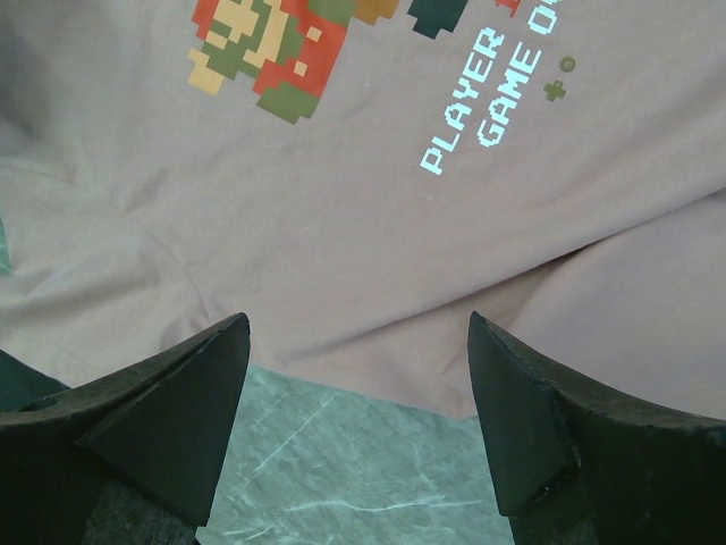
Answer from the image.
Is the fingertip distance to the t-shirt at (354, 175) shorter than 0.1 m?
nope
